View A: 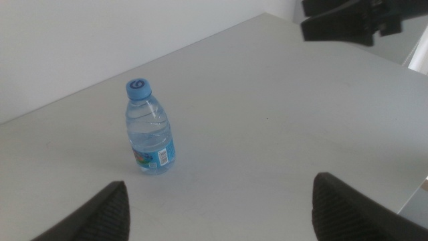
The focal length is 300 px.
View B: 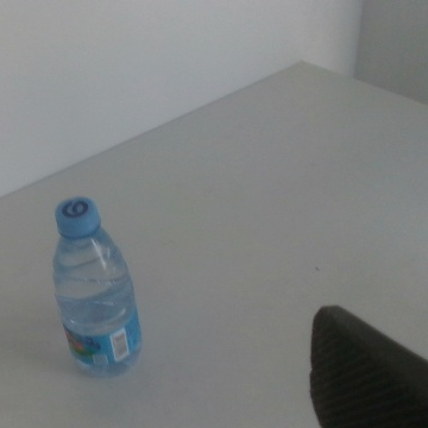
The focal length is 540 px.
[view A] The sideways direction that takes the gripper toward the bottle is left.
